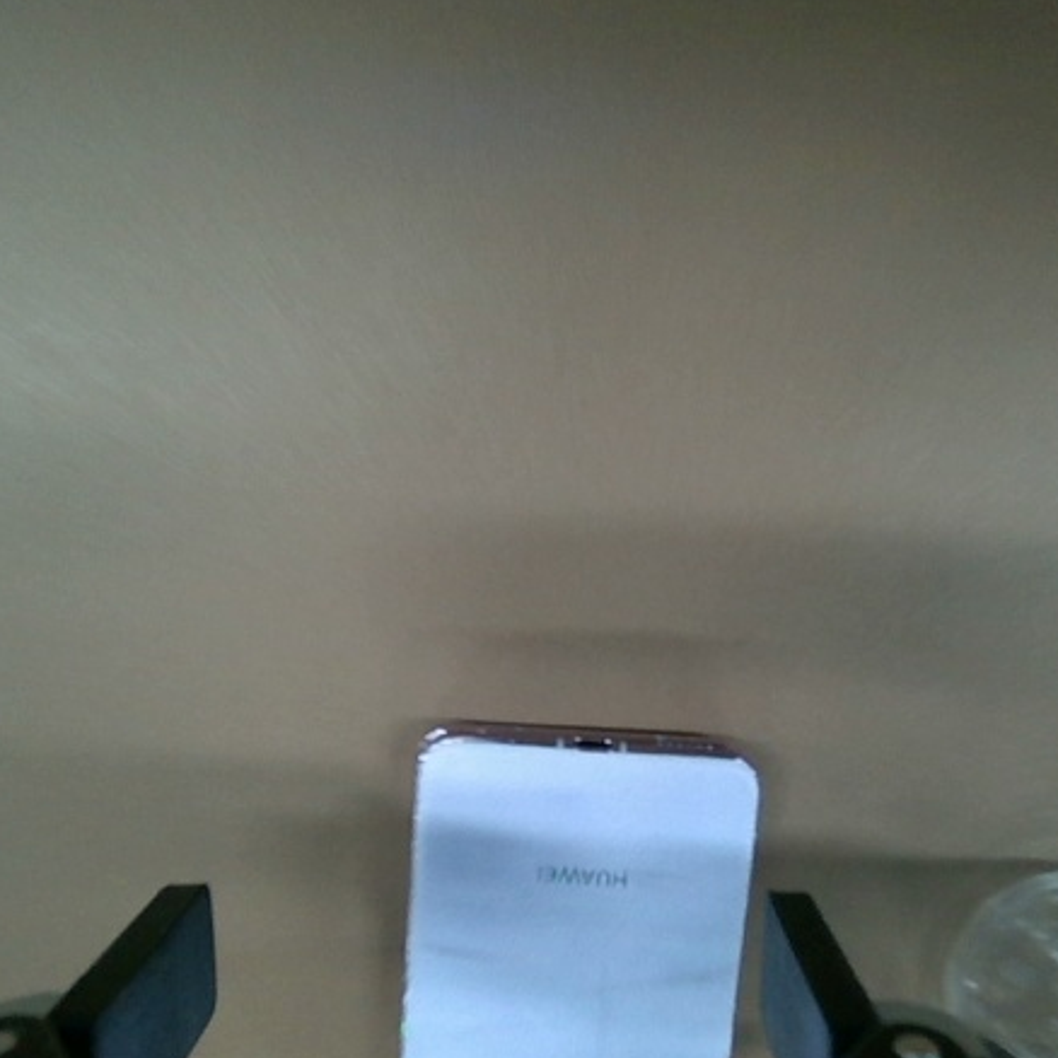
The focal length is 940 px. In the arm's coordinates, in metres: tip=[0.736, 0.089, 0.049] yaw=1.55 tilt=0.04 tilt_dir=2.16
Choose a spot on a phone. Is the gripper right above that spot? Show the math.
Phone: at (583, 853)
Going straight down, the gripper lands at: (501, 833)
Offset right in the picture ≈ 0.018 m
Offset up in the picture ≈ -0.005 m
Picture right, in the arm's axes = (cos(yaw), sin(yaw)) = (cos(1.55), sin(1.55)) = (0.021, 1.000)
Picture up, in the arm's axes = (-sin(yaw), cos(yaw)) = (-1.000, 0.021)
Move = offset right * picture right + offset up * picture up = 0.018 * (0.021, 1.000) + (-0.005) * (-1.000, 0.021) = (0.005, 0.018) m
Goal = tip + move = (0.736, 0.089) + (0.005, 0.018) = (0.741, 0.107) m
Length of the move = sqrt(0.005^2 + 0.018^2) = 0.019 m
Lined up (within 0.02 m)? 0.019 < 0.02, so yes
